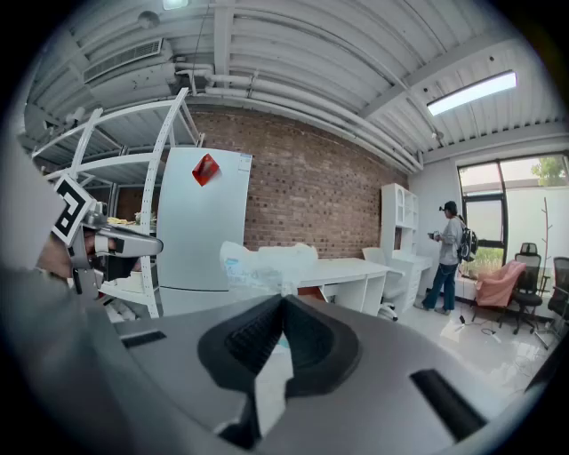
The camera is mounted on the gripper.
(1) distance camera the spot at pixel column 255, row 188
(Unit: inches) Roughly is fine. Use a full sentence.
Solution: The spot at pixel column 255, row 188 has a depth from the camera of 55 inches.
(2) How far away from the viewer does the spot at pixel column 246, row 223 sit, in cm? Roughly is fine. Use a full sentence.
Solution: The spot at pixel column 246, row 223 lies at roughly 138 centimetres from the camera.
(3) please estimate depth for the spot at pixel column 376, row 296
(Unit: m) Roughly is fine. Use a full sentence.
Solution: The spot at pixel column 376, row 296 sits 1.31 metres from the camera.
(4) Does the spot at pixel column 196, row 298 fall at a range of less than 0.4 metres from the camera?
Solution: nope
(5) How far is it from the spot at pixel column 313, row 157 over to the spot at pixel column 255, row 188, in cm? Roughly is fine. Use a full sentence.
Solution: Measured in 3D, the distance from the spot at pixel column 313, row 157 to the spot at pixel column 255, row 188 is 86 centimetres.
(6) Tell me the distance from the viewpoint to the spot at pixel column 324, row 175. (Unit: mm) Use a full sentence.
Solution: From the viewpoint of this photo, the spot at pixel column 324, row 175 is 1650 millimetres away.
